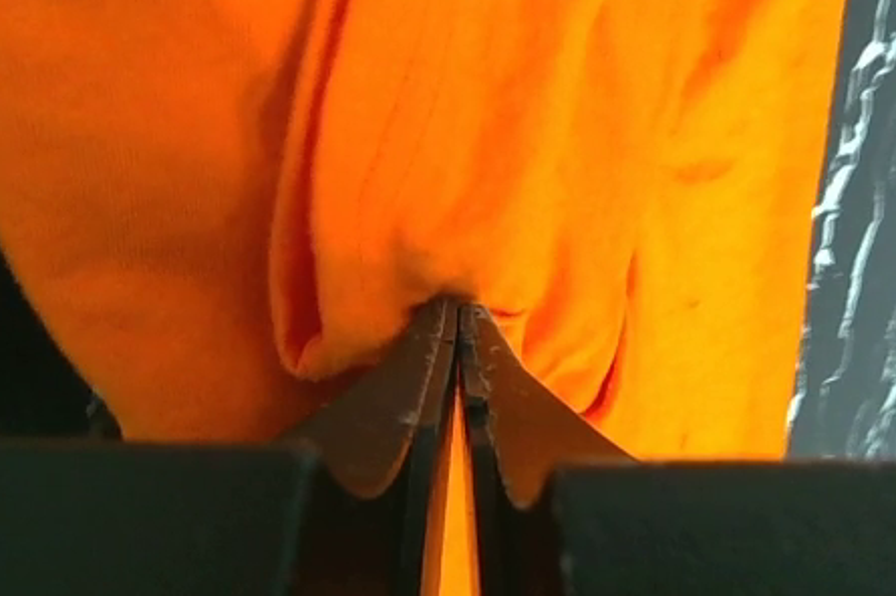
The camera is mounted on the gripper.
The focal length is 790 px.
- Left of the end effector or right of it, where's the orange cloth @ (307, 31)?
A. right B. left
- B. left
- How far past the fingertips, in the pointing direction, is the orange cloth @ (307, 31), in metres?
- 0.018 m.
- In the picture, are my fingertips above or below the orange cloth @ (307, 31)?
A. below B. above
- A. below
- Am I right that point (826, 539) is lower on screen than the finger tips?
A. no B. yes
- B. yes
